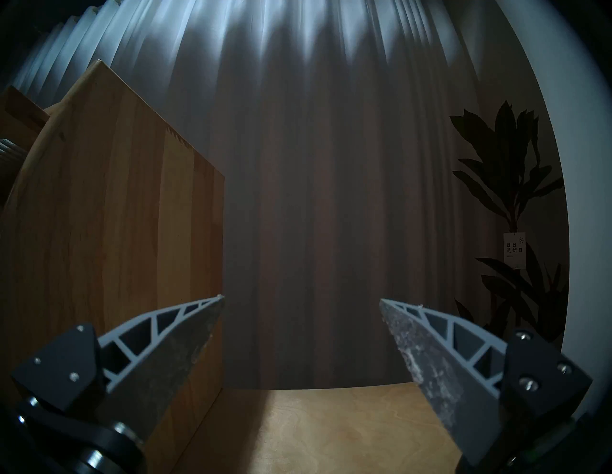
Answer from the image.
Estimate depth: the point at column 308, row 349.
89.8cm.

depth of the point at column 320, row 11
103.3cm.

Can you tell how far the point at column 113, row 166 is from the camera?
15.3cm.

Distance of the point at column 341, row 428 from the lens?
29.6cm.

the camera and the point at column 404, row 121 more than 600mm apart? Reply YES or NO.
YES.

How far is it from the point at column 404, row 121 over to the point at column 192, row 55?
108.8cm.

